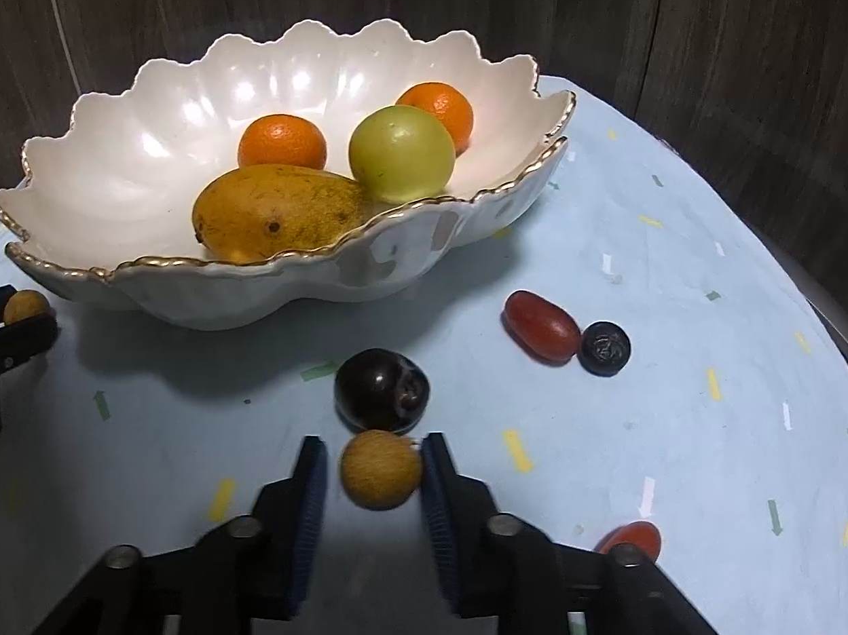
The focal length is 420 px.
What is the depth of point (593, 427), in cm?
12.7
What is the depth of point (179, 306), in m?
0.101
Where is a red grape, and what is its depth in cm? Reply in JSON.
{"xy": [542, 321], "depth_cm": 14.2}
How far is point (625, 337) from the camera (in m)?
0.139
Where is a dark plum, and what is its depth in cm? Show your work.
Location: (381, 390)
Edges: (334, 388), (430, 393)
Span in pixels = √((430 - 334)² + (393 - 388)²) = 96 px
Real span ≈ 2.8 cm
Distance from the camera = focal length · real span / span in pixels = 420 · 2.8 / 96 = 12.2 cm
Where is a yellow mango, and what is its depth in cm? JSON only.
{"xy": [278, 210], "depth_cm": 14.7}
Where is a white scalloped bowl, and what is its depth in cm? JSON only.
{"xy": [108, 169], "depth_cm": 20.3}
